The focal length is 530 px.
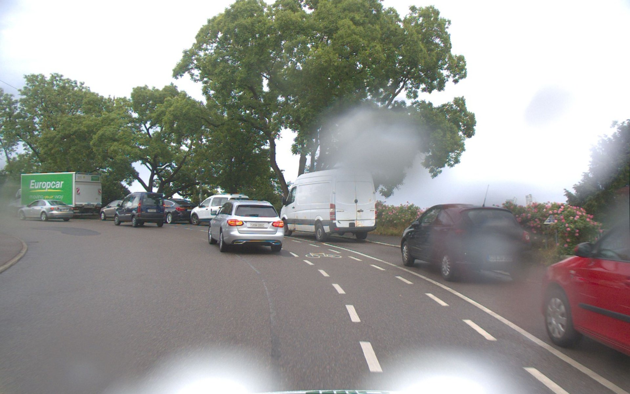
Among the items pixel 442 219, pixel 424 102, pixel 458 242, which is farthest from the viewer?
pixel 424 102

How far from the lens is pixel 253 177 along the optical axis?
37.7 m

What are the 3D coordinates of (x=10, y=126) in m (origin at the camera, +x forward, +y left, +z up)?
(55.70, 32.62, 6.74)

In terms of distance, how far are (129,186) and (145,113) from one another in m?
10.8

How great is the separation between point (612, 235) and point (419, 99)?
26.4m

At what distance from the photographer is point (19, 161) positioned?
61959 millimetres

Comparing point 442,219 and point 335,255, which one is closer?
point 442,219

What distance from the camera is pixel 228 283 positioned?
9269 mm

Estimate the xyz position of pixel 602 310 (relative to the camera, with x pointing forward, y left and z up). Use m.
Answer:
(5.06, -2.70, -1.06)

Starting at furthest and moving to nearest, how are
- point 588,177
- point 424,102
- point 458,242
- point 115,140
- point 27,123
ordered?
point 27,123
point 115,140
point 424,102
point 588,177
point 458,242

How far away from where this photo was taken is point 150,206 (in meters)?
28.1

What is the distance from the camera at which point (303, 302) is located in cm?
767

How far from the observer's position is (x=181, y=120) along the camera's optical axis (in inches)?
1194

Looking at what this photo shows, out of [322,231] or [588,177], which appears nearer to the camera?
[322,231]

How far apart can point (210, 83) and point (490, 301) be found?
24.6 m

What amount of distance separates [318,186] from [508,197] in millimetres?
7316

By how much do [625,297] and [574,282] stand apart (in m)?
0.89

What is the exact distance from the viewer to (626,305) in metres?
4.67

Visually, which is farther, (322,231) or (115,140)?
(115,140)

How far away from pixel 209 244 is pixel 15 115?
168 ft

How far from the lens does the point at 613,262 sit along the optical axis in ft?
16.4

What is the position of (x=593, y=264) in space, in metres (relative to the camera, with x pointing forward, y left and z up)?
(5.28, -2.72, -0.67)

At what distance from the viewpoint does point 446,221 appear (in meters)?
11.3
